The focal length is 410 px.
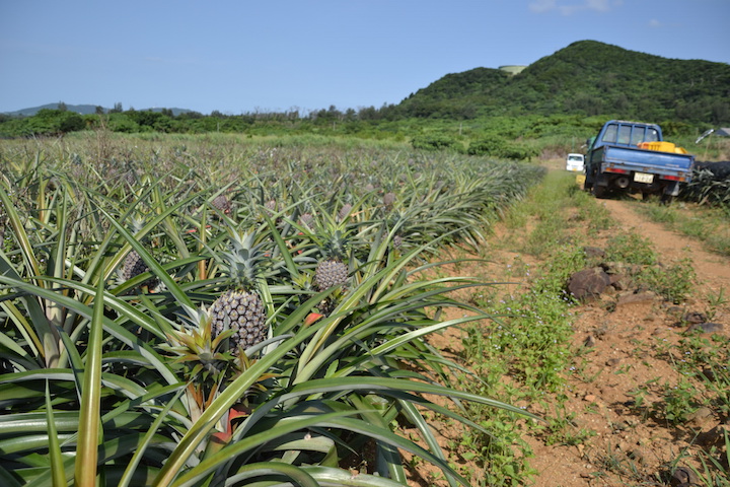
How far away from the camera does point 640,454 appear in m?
1.76

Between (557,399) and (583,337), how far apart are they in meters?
1.18

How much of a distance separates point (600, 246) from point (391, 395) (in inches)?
205

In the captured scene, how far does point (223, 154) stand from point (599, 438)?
6.34 metres

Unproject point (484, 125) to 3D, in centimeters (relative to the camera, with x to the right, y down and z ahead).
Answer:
(1381, -1369, 4738)

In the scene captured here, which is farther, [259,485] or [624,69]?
[624,69]

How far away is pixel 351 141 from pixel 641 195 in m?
13.7

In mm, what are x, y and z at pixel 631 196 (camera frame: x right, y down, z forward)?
(6675, -1182, 10250)

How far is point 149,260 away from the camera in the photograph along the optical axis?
1130 mm

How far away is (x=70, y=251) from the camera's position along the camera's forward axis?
5.96ft

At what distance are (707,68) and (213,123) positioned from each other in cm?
6982

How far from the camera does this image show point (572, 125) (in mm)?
41719

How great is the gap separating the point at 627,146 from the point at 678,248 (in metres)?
5.45

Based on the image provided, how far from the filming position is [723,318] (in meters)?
3.07

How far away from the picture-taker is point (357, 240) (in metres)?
2.60

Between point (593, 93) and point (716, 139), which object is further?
point (593, 93)

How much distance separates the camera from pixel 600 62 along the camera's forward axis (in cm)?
7525

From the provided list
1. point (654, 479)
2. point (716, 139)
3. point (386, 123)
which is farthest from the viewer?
point (386, 123)

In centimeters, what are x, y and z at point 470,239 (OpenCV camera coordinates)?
(122, -4, 472)

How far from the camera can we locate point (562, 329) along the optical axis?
2760mm

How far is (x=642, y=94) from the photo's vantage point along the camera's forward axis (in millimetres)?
57500

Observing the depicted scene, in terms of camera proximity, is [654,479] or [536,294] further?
[536,294]

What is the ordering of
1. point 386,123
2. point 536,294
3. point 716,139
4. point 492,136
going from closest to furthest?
point 536,294
point 716,139
point 492,136
point 386,123
